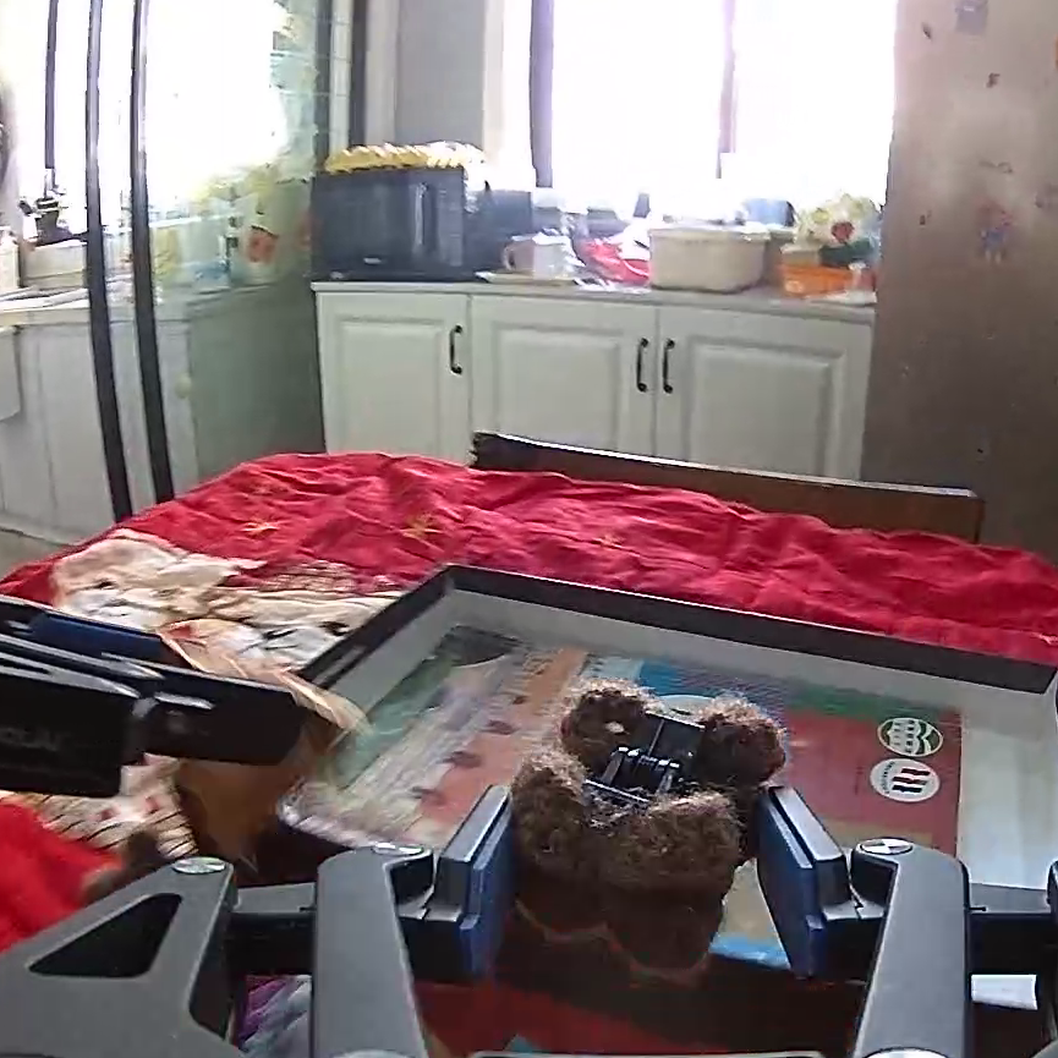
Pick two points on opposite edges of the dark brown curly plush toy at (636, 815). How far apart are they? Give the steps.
True size: about 3.5 cm
Endpoints: (520, 769), (742, 858)
Apparent size = sqrt((742 - 520)^2 + (858 - 769)^2) = 239 px
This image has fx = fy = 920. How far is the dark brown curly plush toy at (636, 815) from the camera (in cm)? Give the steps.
Distance = focal length * true size / apparent size = 920 * 3.5 / 239 = 13.5 cm
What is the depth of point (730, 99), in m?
2.038
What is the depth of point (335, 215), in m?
2.015
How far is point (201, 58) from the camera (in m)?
1.750
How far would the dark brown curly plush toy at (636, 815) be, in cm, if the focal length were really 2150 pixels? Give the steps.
Distance = focal length * true size / apparent size = 2150 * 3.5 / 239 = 31.5 cm
